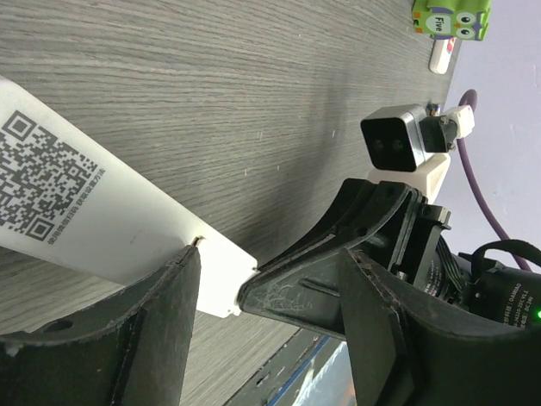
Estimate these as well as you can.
Input: Which direction, left or right, aligns the end effector with the QR label?
Output: left
